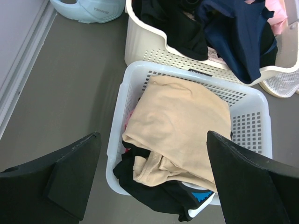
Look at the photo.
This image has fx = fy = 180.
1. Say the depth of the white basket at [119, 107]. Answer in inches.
roughly 13.8in
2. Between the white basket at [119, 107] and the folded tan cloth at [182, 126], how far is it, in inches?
roughly 5.2in
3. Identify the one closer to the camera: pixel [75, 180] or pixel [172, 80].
pixel [75, 180]
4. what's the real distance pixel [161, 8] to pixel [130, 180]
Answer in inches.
roughly 11.9in
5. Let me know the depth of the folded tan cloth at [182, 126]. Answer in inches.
roughly 14.6in
